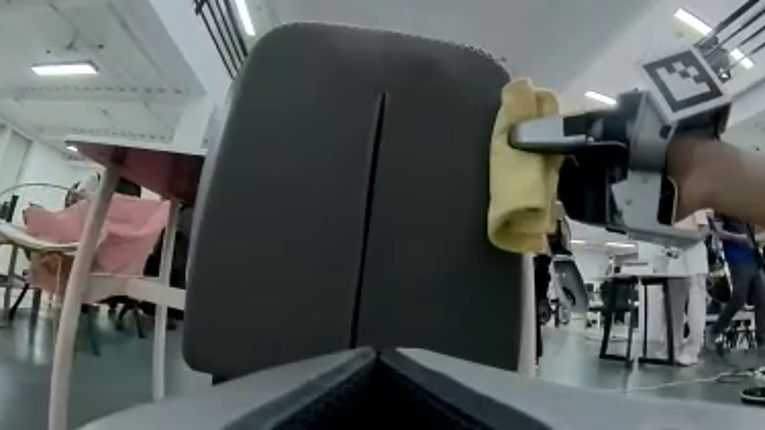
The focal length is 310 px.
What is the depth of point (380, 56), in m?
0.315
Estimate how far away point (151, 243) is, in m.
1.508
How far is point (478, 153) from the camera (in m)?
0.318
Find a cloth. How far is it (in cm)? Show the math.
Pixel: (521, 166)
Endpoints: (489, 165), (559, 168)
Size in the image = √((559 - 489)² + (168 - 165)²) = 70 px
Real size ≈ 6.6 cm
Depth = focal length · real size / size in the image = 310 · 6.6 / 70 = 29.2 cm
